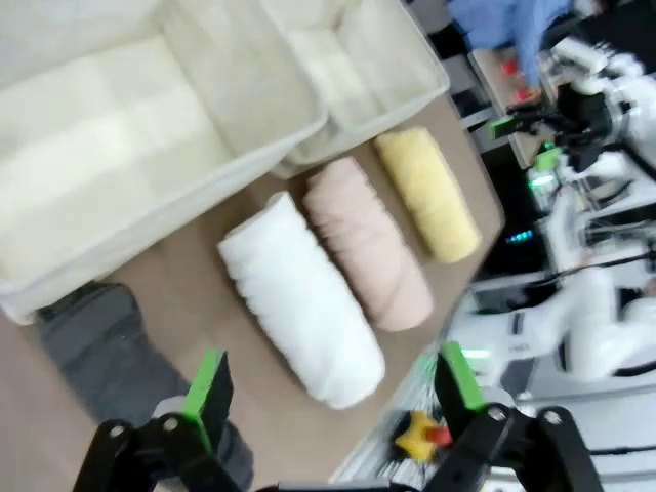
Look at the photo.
The spot at (x=226, y=55) has a depth from the camera of 32 cm.
As for the white towel at (x=306, y=306) and the spot at (x=150, y=381), the farther away is the white towel at (x=306, y=306).
The estimated depth of the spot at (x=150, y=284) from the camera is 30 cm.
